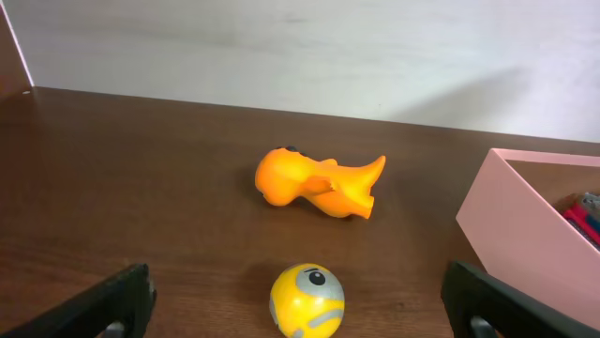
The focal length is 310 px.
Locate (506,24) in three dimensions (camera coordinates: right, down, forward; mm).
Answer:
(355, -250, 521)

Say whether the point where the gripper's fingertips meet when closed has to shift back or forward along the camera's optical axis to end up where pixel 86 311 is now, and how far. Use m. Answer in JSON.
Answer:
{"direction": "back", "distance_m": 0.029}

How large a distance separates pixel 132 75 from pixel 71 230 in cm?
39.0

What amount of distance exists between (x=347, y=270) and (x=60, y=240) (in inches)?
11.21

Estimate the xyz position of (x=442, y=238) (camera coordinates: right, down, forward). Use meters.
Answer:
(0.163, 0.080, 0.349)

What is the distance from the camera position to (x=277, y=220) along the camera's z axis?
35.0 centimetres

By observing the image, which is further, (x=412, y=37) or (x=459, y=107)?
(x=459, y=107)

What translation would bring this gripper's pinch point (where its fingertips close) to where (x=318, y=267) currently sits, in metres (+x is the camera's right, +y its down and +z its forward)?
(0.014, 0.044, 0.150)

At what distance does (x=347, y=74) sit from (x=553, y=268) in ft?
1.460

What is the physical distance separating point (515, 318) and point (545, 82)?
682 millimetres

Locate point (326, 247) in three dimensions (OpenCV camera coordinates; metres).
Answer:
(0.026, 0.082, 0.322)

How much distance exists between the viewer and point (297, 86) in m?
0.594

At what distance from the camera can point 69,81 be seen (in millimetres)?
607

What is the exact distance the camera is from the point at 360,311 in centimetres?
26.4

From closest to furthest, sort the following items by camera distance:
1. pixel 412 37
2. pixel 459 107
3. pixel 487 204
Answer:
pixel 487 204 → pixel 412 37 → pixel 459 107

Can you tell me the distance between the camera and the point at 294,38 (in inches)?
21.52

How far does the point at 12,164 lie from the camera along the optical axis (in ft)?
1.288

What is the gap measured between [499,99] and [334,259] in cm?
50.7

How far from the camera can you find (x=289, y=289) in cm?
22.3

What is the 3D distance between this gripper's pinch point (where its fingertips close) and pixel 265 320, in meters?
0.180

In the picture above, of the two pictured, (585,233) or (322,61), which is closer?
(585,233)

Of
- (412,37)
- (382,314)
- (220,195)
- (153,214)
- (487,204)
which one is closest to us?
(382,314)

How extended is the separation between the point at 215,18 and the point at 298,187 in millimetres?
379

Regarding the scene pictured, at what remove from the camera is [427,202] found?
40.5 cm

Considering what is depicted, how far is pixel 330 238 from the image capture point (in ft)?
1.093

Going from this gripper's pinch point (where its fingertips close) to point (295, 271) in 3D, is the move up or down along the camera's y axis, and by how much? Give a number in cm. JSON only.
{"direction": "down", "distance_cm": 4.6}

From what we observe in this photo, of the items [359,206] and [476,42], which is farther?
[476,42]
